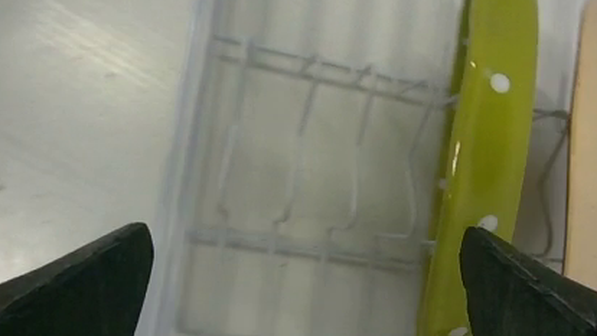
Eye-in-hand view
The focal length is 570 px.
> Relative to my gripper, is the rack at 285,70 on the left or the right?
From what I can see, left.
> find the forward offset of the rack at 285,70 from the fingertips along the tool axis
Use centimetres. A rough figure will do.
18 centimetres.
